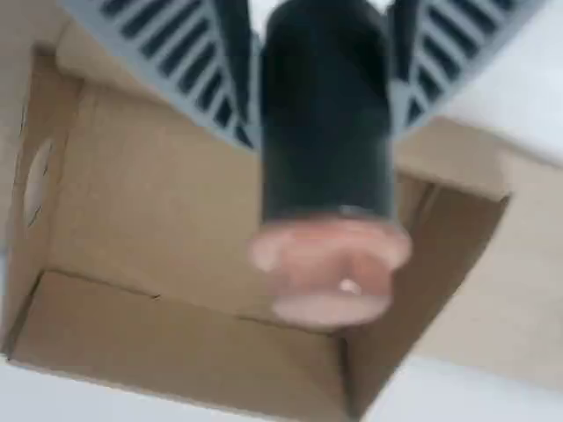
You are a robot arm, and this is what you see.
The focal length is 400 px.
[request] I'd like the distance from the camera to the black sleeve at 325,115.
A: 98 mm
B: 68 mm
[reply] A: 98 mm
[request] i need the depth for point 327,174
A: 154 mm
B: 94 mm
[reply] B: 94 mm
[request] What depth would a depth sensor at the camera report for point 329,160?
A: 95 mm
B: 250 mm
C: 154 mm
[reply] A: 95 mm
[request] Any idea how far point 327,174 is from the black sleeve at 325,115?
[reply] 15 mm
